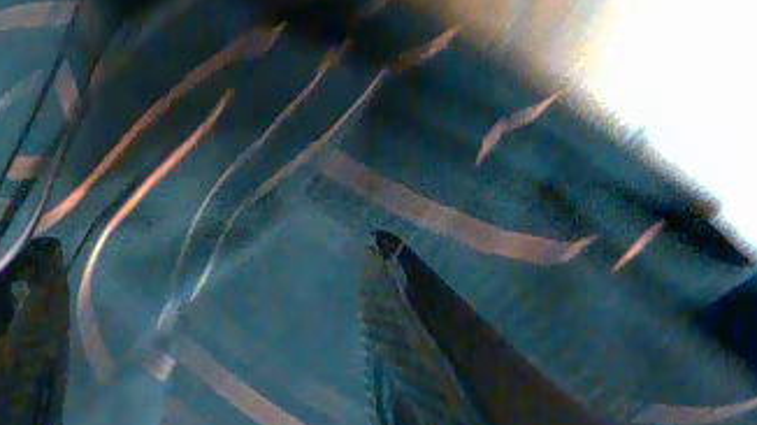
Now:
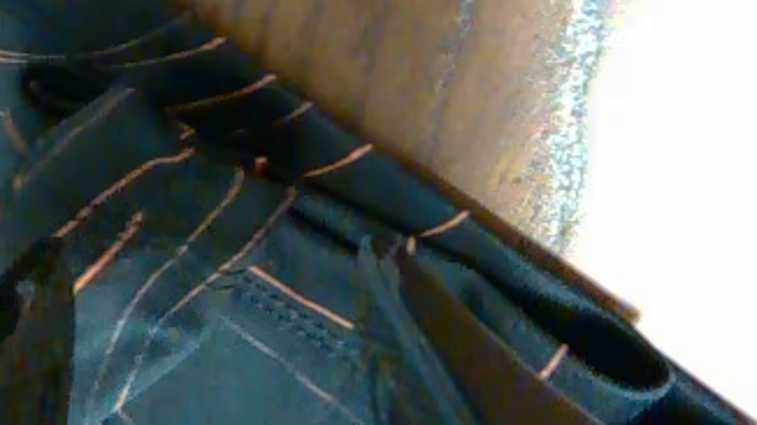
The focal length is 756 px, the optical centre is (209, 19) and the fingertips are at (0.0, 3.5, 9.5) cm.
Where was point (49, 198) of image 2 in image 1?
[129, 88]
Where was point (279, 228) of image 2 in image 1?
[359, 117]
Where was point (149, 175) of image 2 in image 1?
[234, 64]
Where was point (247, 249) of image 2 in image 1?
[325, 139]
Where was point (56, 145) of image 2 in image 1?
[136, 35]
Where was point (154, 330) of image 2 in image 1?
[232, 220]
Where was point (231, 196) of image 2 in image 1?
[312, 85]
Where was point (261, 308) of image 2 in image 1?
[340, 198]
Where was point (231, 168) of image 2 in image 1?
[315, 53]
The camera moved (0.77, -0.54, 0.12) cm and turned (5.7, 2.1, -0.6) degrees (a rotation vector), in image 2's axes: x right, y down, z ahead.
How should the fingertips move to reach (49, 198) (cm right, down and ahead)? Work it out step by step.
Same point in image 1: (129, 88)
Lens distortion: small
Corrected for the turn = (129, 88) rotated by (-5.7, -2.1, 0.6) degrees = (98, 164)
Parallax in x = 98 - 49 = 49 px
Pixels from centre = 98 - 209 = -111 px
Depth = (focal length * move right - pixels from centre * move ahead) / parallax = (756 * 0.77 - (-111) * 0.12) / 49 = (582.12 - (-13.32)) / 49 = 595.44 / 49 = 12.2 cm
Right of the camera = (x - centre x) * depth / focal length = (49 - 209) * 12.2 / 756 = -2.6 cm
Down from the camera = (y - centre y) * depth / focal length = (198 - 19) * 12.2 / 756 = 2.9 cm
From the fingertips = (right, down, depth) - fingertips = (-2.6, 2.9, 12.2) - (0.0, 3.5, 9.5) = (-2.6, -0.6, 2.7) cm
Would the fingertips close on that exact spot? no
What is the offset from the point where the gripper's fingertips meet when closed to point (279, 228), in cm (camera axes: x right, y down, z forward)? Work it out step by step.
Same point in image 1: (359, 117)
Lens distortion: small
Corrected for the turn = (359, 117) rotated by (-5.7, -2.1, 0.6) degrees = (331, 195)
Parallax in x = 331 - 279 = 52 px
Pixels from centre = 331 - 209 = 122 px
Depth = (focal length * move right - pixels from centre * move ahead) / parallax = (756 * 0.77 - 122 * 0.12) / 52 = (582.12 - 14.64) / 52 = 567.48 / 52 = 10.9 cm
Right of the camera = (x - centre x) * depth / focal length = (279 - 209) * 10.9 / 756 = 1.0 cm
Down from the camera = (y - centre y) * depth / focal length = (228 - 19) * 10.9 / 756 = 3.0 cm
From the fingertips = (right, down, depth) - fingertips = (1.0, 3.0, 10.9) - (0.0, 3.5, 9.5) = (1.0, -0.5, 1.4) cm
Would the fingertips close on that exact spot? maybe
